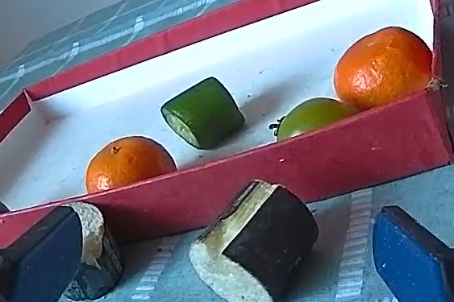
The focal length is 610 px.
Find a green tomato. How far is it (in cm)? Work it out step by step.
Location: (317, 112)
Opposite edges: (274, 128), (344, 102)
Size in the image = √((344 - 274)² + (128 - 102)²) = 75 px
Physical size ≈ 3.0 cm
Depth = focal length · physical size / size in the image = 610 · 3.0 / 75 = 24.4 cm
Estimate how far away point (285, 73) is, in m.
0.355
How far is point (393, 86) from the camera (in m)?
0.241
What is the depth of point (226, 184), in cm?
23.7
